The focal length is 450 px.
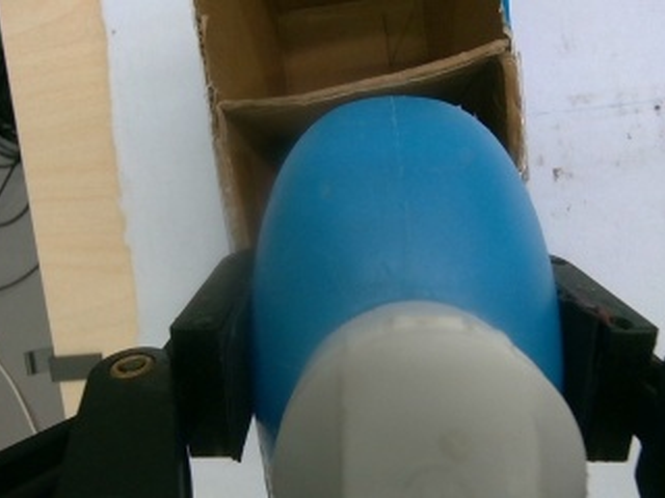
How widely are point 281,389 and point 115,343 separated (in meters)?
0.331

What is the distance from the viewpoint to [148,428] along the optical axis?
0.188 feet

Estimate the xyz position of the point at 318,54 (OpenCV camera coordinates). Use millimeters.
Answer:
(-9, -128, 298)

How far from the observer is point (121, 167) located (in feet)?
1.092

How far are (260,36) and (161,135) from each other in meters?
0.127

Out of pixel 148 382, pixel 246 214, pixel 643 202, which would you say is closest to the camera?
pixel 148 382

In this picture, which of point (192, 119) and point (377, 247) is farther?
point (192, 119)

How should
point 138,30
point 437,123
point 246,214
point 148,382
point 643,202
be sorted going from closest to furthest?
point 148,382, point 437,123, point 246,214, point 643,202, point 138,30

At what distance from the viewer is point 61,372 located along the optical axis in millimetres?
369

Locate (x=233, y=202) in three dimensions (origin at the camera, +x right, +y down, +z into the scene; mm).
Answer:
(-33, -16, 154)

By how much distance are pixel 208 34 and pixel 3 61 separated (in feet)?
3.616

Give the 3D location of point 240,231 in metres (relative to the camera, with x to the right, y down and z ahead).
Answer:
(-0.032, -0.006, 0.156)

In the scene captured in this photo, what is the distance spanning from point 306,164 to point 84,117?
327 millimetres

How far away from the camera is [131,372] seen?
0.223 feet

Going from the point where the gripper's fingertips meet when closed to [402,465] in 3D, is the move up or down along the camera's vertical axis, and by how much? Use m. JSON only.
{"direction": "down", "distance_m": 0.016}

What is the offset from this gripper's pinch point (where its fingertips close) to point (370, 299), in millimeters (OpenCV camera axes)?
(-7, 0, -43)

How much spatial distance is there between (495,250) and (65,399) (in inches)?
15.83

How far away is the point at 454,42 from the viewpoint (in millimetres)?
211

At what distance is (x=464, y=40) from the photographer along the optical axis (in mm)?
189

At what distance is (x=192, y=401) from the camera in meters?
0.074

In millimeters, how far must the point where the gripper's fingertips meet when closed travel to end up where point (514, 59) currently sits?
85

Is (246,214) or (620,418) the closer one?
(620,418)

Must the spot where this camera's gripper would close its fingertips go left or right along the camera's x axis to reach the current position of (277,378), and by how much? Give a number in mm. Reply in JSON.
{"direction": "left", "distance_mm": 23}

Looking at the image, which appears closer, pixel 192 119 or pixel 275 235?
pixel 275 235

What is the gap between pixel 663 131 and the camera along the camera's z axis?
28.6cm

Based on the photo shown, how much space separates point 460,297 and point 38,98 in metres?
0.391

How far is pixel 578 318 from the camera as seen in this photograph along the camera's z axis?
0.256 ft
